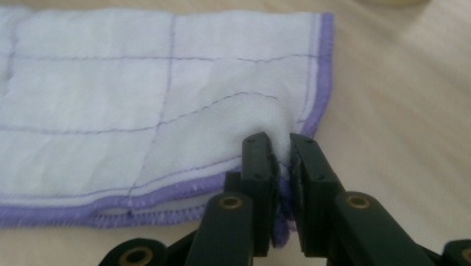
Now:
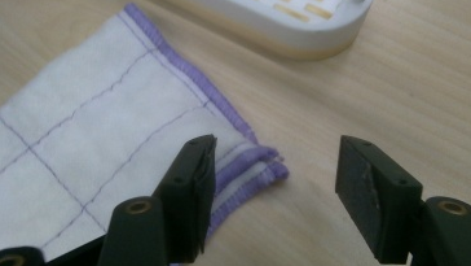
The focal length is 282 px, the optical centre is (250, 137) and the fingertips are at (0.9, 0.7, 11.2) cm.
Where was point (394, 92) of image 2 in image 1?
[462, 45]
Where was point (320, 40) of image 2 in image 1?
out of view
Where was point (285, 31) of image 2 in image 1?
out of view
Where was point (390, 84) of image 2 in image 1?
[459, 38]
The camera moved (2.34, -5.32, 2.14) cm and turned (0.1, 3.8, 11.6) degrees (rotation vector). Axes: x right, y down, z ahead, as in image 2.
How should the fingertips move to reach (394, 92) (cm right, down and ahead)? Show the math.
In image 1: (462, 45)
Lens distortion: small
Corrected for the turn = (462, 45) rotated by (-0.1, -3.8, -11.6) degrees = (413, 12)
Disparity in y = 12 - 92 = -80 px
Pixels from centre = 12 - 137 = -125 px
Depth = (focal length * move down - pixels from centre * move ahead) / disparity = (282 * (-5.32) - (-125) * 2.14) / (-80) = (-1500.24 - (-267.5)) / (-80) = -1232.74 / (-80) = 15.4 cm
Right of the camera = (x - centre x) * depth / focal length = (394 - 250) * 15.4 / 282 = 7.9 cm
Down from the camera = (y - centre y) * depth / focal length = (92 - 137) * 15.4 / 282 = -2.5 cm
From the fingertips = (right, down, depth) - fingertips = (7.9, -2.5, 15.4) - (0.9, 0.7, 11.2) = (7.0, -3.2, 4.2) cm
Would closing now pinch that exact spot? no
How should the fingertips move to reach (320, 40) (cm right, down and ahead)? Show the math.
In image 1: out of view, so can't triangulate
Depth by eye ~ 14.3 cm
Right of the camera = (x - centre x) * depth / focal length = (320 - 250) * 14.3 / 282 = 3.5 cm
Down from the camera = (y - centre y) * depth / focal length = (40 - 137) * 14.3 / 282 = -4.9 cm
From the fingertips = (right, down, depth) - fingertips = (3.5, -4.9, 14.3) - (0.9, 0.7, 11.2) = (2.6, -5.6, 3.1) cm
Would closing now pinch that exact spot? no
